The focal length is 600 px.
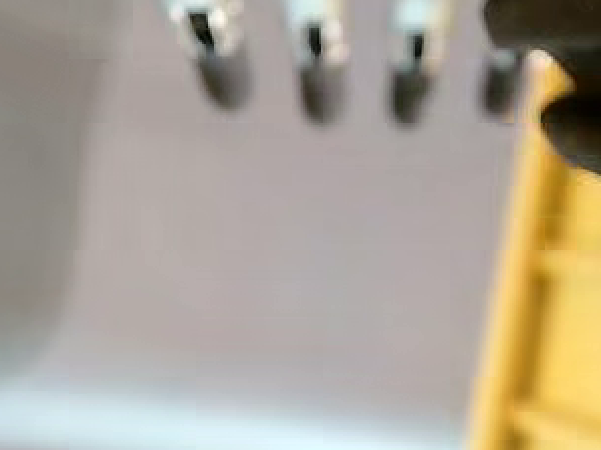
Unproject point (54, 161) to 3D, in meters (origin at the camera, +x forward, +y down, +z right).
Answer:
(0.691, -0.070, -0.272)

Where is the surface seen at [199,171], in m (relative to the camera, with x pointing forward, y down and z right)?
(0.756, -0.066, -0.124)

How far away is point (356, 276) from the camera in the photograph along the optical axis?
86.5 cm

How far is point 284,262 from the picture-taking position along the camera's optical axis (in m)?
0.811

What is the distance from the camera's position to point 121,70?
0.718 meters

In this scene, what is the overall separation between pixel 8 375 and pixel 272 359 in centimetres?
31.2

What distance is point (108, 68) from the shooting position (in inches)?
28.02

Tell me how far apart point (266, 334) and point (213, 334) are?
0.074 m

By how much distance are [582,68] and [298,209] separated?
0.728m

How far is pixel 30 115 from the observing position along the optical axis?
0.679 metres

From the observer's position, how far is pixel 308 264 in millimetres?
826

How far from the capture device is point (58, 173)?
0.693 meters

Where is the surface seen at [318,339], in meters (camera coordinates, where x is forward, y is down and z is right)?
(0.843, 0.163, 0.027)

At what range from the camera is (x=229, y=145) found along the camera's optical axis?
771mm

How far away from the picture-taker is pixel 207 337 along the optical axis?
0.771 m
